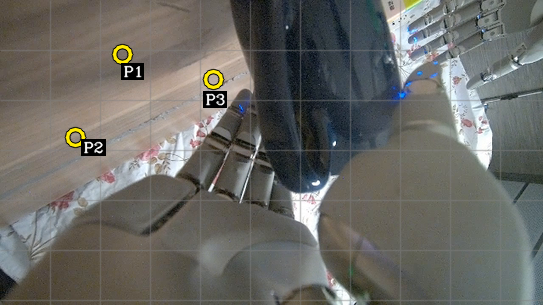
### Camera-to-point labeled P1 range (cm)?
Estimated at 11.4 cm.

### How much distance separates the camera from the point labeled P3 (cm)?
25.8 cm from the camera.

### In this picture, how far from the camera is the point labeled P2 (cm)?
Maybe 18.5 cm.

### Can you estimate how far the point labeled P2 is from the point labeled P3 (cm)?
Looks like 15.6 cm.

